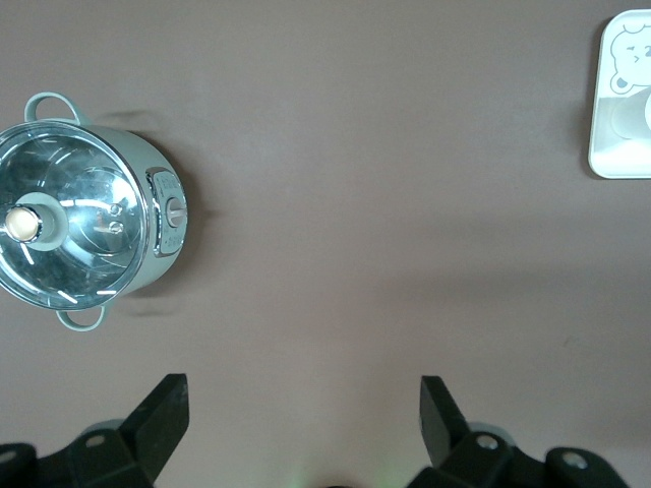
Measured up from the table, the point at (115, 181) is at 5.7 centimeters.
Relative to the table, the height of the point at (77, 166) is 6.7 centimeters.
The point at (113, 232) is 6.3 centimeters above the table.
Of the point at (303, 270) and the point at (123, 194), the point at (123, 194) is higher.
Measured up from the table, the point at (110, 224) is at 6.1 centimeters.
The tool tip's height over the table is 45.4 centimeters.
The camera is 60.4 centimeters above the table.
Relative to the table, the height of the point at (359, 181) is 0.0 centimeters.
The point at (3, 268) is 12.9 centimeters above the table.
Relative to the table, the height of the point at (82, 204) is 6.1 centimeters.
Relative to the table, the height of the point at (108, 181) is 5.6 centimeters.
